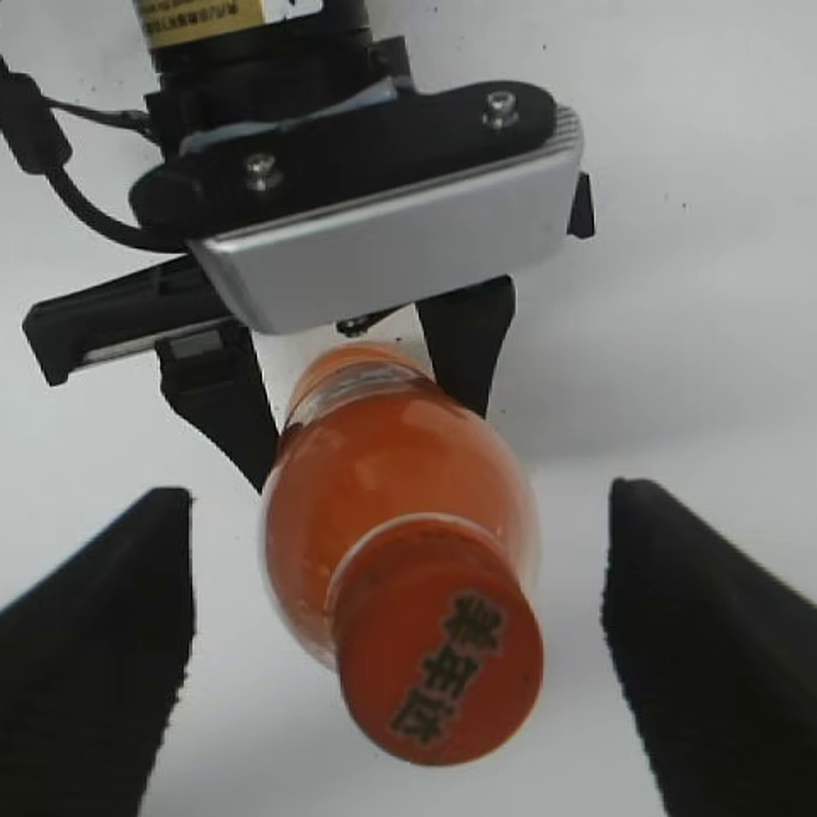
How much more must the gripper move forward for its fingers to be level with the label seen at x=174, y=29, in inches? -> 4.4 in
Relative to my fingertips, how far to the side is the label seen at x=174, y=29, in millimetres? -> Left: 51 mm
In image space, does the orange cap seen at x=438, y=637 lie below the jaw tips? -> Yes
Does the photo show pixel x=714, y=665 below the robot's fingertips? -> Yes
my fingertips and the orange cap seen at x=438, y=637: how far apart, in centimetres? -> 1.3 cm
